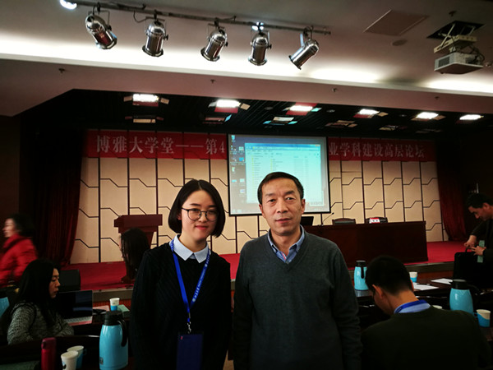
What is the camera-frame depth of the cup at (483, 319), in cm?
242.8
